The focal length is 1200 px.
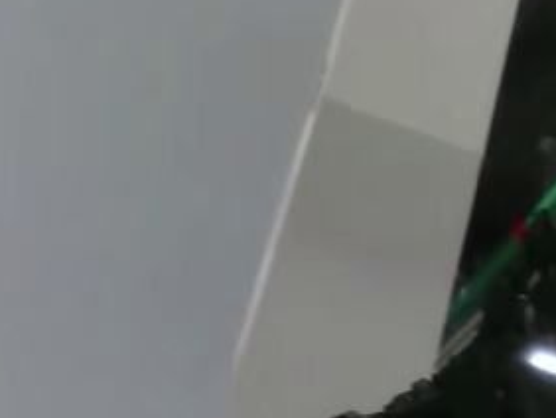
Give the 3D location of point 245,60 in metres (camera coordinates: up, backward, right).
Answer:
(0.111, -0.891, -0.024)

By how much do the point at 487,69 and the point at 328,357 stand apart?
0.650 meters

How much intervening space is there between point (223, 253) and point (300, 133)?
0.357 ft

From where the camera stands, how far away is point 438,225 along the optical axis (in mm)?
2063

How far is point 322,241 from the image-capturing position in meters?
2.028

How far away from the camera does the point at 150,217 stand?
833 mm

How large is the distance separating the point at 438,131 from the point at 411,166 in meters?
0.094

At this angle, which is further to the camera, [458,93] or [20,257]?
[458,93]

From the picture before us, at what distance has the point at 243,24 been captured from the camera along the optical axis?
90.4 cm

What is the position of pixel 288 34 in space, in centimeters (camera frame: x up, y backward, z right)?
(13.3, -90.5, 0.8)

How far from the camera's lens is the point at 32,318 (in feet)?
2.612

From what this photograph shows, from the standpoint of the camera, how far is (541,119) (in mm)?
5638

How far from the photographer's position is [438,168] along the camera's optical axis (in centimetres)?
211.2

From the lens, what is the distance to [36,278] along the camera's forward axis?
80.7 centimetres

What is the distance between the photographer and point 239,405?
1.894 metres

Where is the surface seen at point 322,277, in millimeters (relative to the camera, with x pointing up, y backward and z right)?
(-113, -1999, 74)

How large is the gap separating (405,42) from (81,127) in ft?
4.703

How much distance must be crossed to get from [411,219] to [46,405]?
1.342 m

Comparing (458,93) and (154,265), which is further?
(458,93)

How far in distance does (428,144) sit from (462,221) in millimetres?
158
